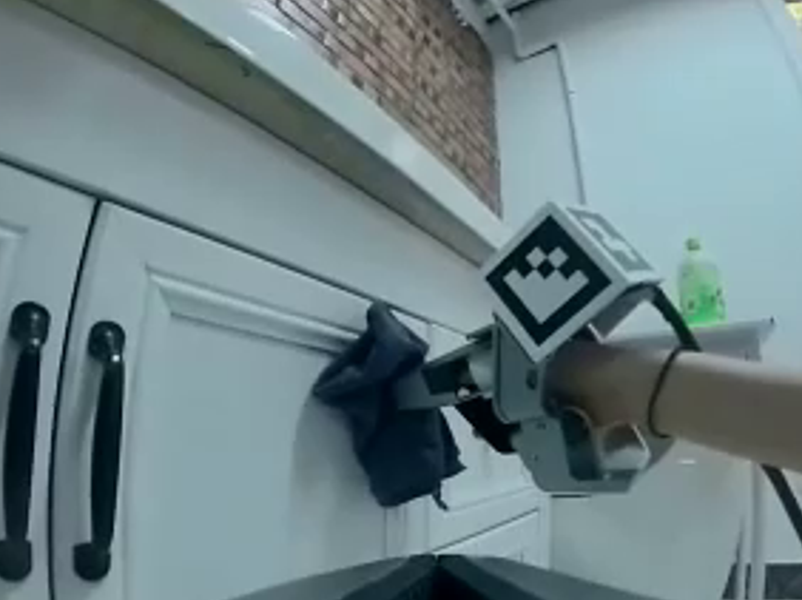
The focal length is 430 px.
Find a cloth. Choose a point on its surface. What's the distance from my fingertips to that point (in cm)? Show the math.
Where the fingertips would meet: at (480, 553), depth ≈ 11.0 cm
Cloth: at (408, 453), depth ≈ 32.2 cm
Forward = object depth - fingertip depth = 32.2 - 11.0 = 21.2 cm
Right of the fingertips ≈ -4.1 cm
Down from the fingertips ≈ 2.1 cm
Total distance = √(forward² + right² + down²) = √(21.2² + (-4.1)² + 2.1²) = 21.7 cm
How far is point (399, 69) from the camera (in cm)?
123.6
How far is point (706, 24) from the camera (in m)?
1.406
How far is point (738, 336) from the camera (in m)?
0.780
